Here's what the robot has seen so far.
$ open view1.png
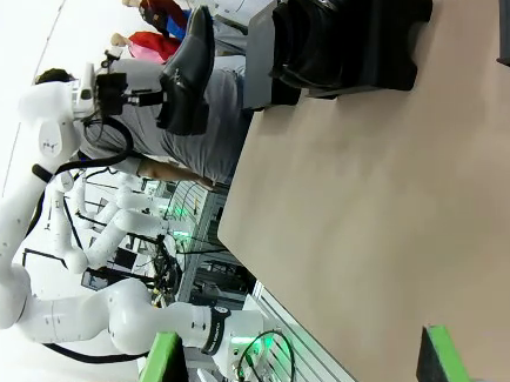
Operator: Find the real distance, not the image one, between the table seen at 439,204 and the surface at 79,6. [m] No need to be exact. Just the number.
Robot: 3.3
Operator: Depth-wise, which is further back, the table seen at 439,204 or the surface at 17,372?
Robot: surface at 17,372
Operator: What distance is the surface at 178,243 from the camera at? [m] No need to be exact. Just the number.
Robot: 2.0
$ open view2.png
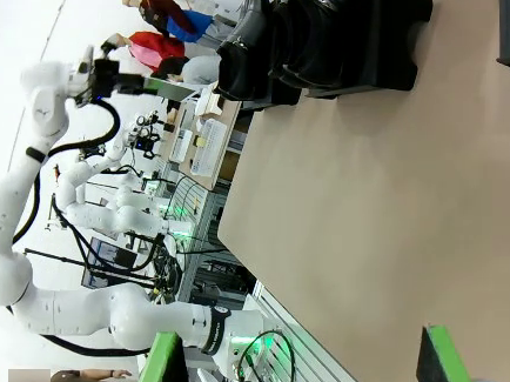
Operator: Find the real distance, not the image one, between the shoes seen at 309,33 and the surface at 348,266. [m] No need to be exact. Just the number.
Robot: 0.3
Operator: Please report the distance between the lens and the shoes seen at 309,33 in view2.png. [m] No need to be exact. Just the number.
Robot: 0.6
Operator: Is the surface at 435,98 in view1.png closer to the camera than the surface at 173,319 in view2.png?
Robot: yes
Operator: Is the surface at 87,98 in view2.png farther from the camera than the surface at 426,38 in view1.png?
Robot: yes
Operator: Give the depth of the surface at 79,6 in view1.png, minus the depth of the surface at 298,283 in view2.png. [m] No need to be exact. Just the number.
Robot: 2.2
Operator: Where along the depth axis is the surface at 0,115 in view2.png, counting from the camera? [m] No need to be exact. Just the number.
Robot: 2.9
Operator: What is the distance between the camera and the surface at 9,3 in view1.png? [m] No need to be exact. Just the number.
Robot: 2.7
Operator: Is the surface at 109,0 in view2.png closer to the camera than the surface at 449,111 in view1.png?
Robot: no
